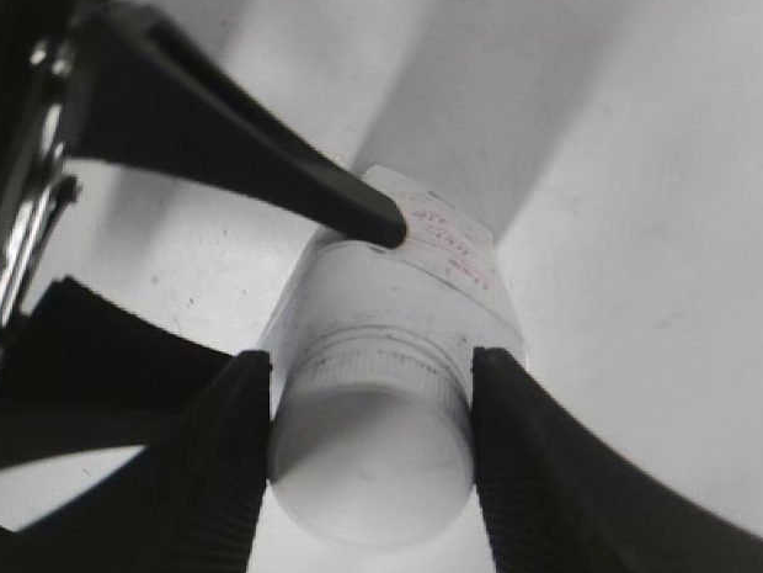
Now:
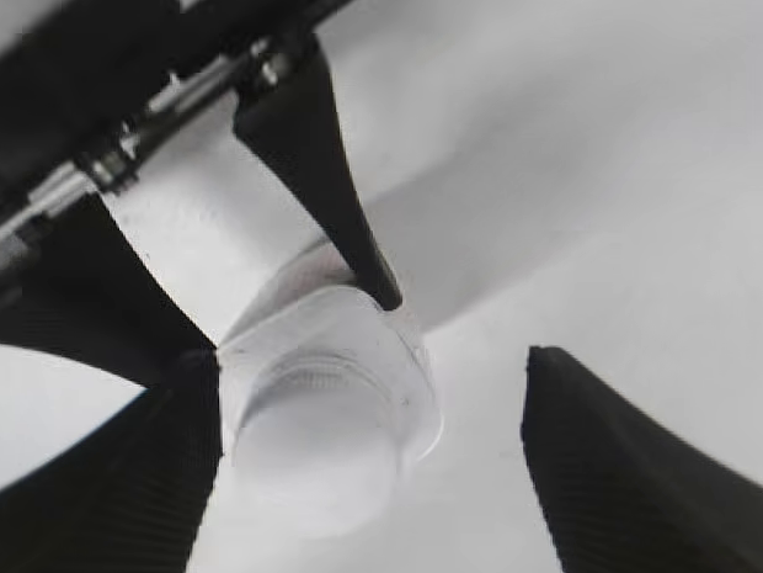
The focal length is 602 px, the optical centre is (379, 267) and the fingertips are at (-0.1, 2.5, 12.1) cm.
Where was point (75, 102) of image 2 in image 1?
out of view
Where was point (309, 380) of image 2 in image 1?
[325, 372]
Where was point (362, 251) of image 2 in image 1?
[325, 203]
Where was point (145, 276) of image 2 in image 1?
[152, 332]
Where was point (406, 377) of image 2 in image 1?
[447, 312]
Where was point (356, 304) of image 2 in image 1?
[353, 259]
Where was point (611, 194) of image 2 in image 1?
out of view
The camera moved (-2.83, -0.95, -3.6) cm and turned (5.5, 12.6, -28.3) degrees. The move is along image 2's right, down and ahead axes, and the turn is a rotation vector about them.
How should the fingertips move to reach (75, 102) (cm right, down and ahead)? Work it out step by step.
Same point in image 1: out of view, so can't triangulate
Depth ≈ 10.8 cm
Right of the camera = (x − centre x) × depth ÷ focal length = (75 − 379) × 10.8 ÷ 602 = -5.5 cm
Down from the camera = (y − centre y) × depth ÷ focal length = (102 − 267) × 10.8 ÷ 602 = -3.0 cm
Offset = (right, down, depth) − fingertips = (-5.5, -3.0, 10.8) − (-0.1, 2.5, 12.1) = (-5.4, -5.5, -1.3) cm
If I closed now, would that point be between the fingertips? no
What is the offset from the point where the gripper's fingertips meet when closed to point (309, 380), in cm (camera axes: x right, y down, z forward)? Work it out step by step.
Same point in image 1: (325, 372)
Lens distortion: small
With the camera's turn undone = (325, 372) rotated by (-5.5, -12.6, 28.3) degrees = (127, 363)
Disparity in x = 127 − 309 = -182 px
Pixels from centre = 127 − 379 = -252 px
Depth = (focal length × move right − pixels from centre × move ahead) ÷ disparity = (602 × (-2.83) − (-252) × (-3.6)) ÷ (-182) = (-1703.66 − 907.2) ÷ (-182) = -2610.86 ÷ (-182) = 14.3 cm
Right of the camera = (x − centre x) × depth ÷ focal length = (309 − 379) × 14.3 ÷ 602 = -1.7 cm
Down from the camera = (y − centre y) × depth ÷ focal length = (380 − 267) × 14.3 ÷ 602 = 2.7 cm
Offset = (right, down, depth) − fingertips = (-1.7, 2.7, 14.3) − (-0.1, 2.5, 12.1) = (-1.6, 0.2, 2.2) cm
If I closed now, would that point be between the fingertips? no
